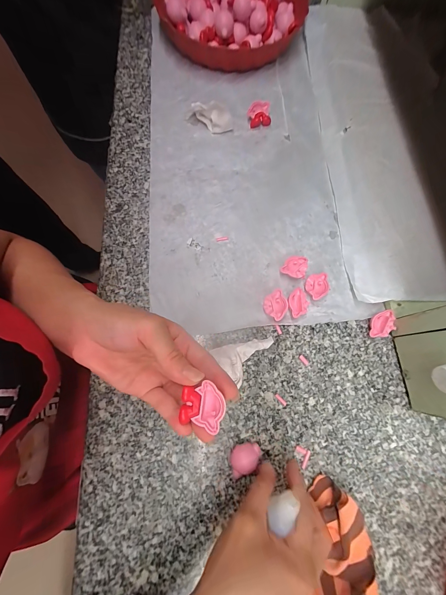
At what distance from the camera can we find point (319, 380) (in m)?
0.28

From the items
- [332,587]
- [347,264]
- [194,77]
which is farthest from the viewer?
[194,77]

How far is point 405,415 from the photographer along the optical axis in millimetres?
279

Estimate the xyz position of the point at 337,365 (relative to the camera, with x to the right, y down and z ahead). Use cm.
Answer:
(13.7, 8.1, 29.0)

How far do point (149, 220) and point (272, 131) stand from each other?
242 mm

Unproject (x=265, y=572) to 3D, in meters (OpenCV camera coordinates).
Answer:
(0.030, 0.190, 0.167)

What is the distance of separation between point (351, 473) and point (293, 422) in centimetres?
7.9

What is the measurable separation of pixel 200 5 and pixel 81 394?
2.024 ft

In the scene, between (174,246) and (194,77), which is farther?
(194,77)

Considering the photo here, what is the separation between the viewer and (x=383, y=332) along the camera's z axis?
11.47 inches

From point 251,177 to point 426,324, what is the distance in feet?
0.93

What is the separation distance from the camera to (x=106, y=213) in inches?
12.98

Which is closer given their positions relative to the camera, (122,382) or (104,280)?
(122,382)

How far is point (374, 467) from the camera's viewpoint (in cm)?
26.4

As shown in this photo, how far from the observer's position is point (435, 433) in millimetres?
275

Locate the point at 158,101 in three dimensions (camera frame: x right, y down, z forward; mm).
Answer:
(-104, -318, 391)

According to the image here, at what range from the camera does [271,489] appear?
0.707 ft

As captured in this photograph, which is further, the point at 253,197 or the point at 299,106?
the point at 299,106

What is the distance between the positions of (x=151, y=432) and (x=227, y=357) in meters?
0.12

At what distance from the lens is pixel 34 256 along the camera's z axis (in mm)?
277

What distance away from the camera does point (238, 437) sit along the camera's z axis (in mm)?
266

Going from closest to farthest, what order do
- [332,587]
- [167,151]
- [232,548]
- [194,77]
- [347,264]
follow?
1. [232,548]
2. [332,587]
3. [347,264]
4. [167,151]
5. [194,77]

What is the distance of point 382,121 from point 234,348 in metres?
0.41
